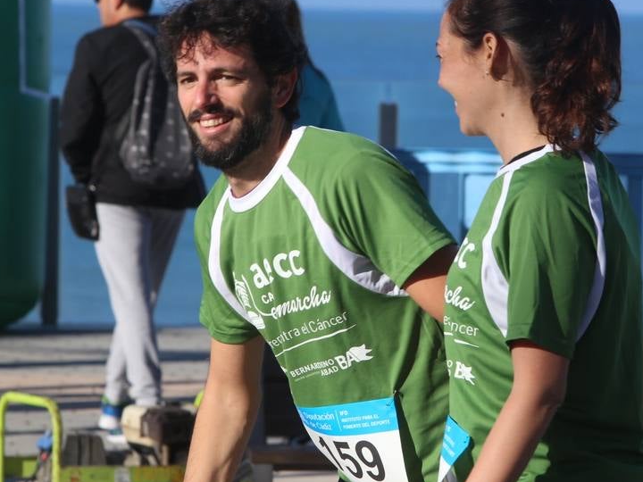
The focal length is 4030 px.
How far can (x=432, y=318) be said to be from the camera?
23.1 ft

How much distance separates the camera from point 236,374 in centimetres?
756

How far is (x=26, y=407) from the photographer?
830 inches

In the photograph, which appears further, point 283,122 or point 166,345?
point 166,345

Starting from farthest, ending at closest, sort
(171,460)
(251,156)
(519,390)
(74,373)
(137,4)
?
1. (74,373)
2. (137,4)
3. (171,460)
4. (251,156)
5. (519,390)

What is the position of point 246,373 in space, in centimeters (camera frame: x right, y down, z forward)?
(-14, 25, 758)

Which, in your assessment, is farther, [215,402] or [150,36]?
[150,36]

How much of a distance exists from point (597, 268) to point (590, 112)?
0.26 m

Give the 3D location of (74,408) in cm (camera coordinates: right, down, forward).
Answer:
(-127, 86, 2076)

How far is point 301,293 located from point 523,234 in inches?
50.7

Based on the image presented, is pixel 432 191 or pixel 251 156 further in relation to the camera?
pixel 432 191

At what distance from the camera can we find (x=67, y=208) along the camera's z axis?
17.0 m

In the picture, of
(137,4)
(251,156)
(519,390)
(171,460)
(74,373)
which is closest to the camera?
(519,390)

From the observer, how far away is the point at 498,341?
19.6ft

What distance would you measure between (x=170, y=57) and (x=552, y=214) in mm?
1668

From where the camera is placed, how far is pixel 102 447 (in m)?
14.3

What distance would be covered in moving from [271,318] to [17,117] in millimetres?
21587

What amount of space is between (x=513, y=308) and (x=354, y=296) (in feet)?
4.22

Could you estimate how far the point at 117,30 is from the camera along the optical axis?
16539mm

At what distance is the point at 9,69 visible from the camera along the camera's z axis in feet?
93.8

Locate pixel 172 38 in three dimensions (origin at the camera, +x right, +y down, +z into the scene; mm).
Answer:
(-265, -361, 7211)

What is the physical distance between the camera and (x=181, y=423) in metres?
14.1

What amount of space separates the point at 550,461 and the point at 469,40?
652 mm
